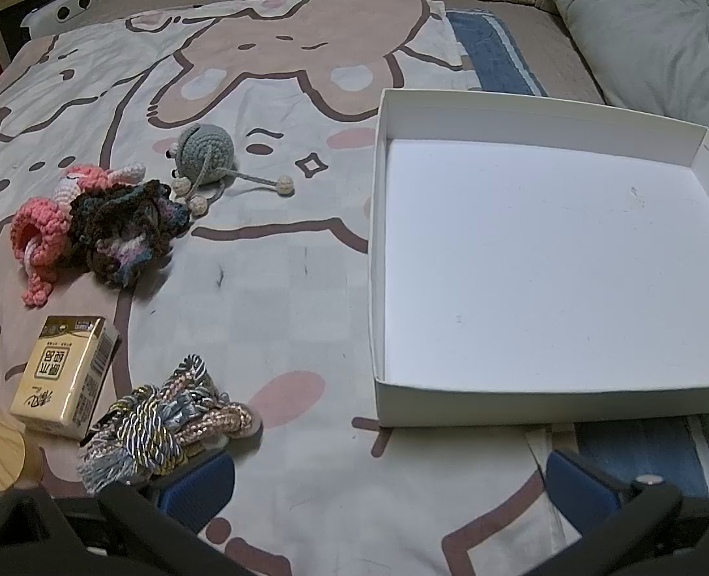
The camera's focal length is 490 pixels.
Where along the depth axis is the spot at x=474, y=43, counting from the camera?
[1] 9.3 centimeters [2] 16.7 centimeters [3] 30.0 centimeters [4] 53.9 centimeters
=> 4
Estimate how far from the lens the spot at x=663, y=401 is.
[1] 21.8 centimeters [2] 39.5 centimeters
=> 1
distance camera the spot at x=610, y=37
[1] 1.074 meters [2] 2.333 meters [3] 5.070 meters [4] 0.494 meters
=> 4
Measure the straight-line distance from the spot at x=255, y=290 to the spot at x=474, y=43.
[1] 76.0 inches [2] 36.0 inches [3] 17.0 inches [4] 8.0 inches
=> 3
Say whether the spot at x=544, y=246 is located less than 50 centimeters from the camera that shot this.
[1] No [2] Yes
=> 2
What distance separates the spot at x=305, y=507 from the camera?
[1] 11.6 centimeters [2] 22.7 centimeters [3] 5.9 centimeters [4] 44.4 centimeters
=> 2
